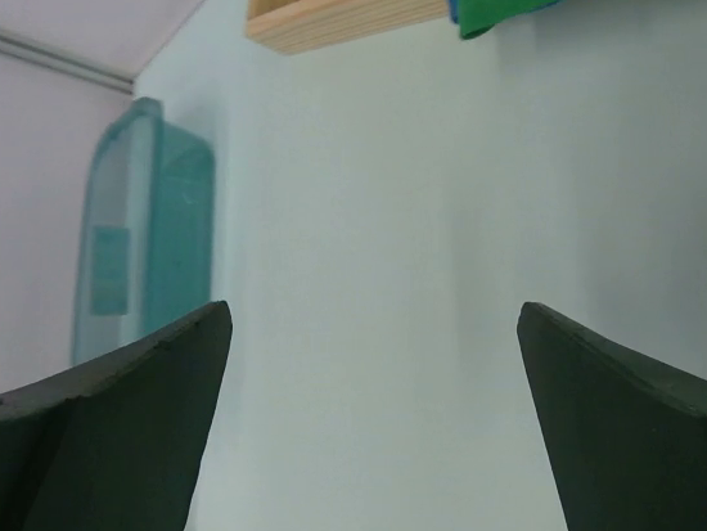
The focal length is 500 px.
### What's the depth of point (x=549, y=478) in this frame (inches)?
10.7 in

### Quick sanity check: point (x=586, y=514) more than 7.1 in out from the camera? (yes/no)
no

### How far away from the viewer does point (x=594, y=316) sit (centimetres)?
26.2 cm

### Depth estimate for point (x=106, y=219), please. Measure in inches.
28.3 in

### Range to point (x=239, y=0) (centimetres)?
62.2 cm

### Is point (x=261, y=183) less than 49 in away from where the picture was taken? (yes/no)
yes

